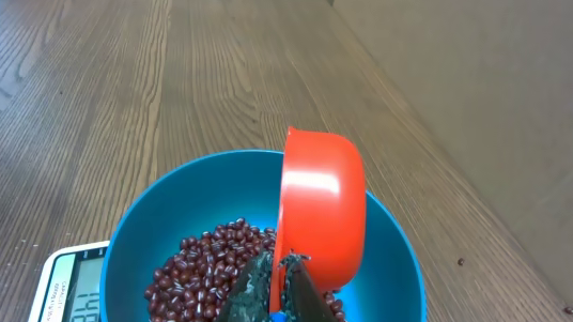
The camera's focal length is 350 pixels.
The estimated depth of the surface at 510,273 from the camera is thirty-four centimetres.
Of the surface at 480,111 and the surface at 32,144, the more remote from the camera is the surface at 480,111.
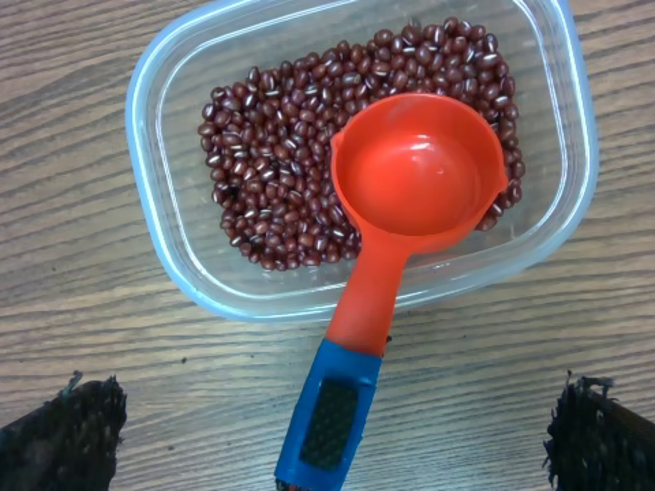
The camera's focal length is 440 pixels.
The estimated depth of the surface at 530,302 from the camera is twenty-two centimetres.
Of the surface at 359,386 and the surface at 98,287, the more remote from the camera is the surface at 98,287.
